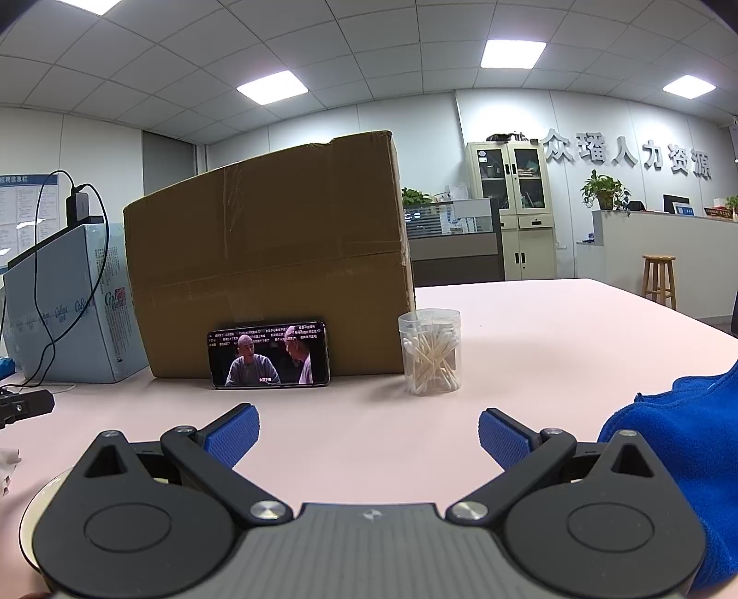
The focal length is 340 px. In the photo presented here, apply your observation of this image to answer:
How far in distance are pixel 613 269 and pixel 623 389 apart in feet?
8.538

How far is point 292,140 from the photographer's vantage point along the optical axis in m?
4.008

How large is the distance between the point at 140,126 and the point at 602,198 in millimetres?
4735

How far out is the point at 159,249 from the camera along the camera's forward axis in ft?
1.378

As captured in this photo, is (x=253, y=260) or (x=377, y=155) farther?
(x=253, y=260)

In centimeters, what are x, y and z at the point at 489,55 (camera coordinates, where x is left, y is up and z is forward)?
(-116.3, 265.4, 245.5)

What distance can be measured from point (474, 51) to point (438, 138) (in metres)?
1.313

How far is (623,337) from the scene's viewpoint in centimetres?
41.3

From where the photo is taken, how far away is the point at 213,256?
40.8cm

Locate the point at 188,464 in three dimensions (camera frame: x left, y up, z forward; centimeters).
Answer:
(4.1, -3.1, 6.6)

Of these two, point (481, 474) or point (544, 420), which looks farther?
point (544, 420)

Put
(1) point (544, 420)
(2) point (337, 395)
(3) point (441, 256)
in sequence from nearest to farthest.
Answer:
1. (1) point (544, 420)
2. (2) point (337, 395)
3. (3) point (441, 256)

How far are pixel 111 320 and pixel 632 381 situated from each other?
0.753 m

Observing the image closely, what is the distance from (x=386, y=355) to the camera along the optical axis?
0.407 meters

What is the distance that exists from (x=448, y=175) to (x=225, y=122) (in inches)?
112.90

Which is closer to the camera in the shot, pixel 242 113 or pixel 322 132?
pixel 242 113

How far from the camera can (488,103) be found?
3388 mm

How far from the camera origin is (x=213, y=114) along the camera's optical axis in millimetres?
3193

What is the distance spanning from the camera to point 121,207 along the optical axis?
2801 mm

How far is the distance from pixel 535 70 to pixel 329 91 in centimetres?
234.5

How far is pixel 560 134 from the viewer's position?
3.267m

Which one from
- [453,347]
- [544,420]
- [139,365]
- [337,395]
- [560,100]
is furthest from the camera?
[560,100]

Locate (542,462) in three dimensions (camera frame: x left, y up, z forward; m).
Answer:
(-0.040, -0.032, 0.069)
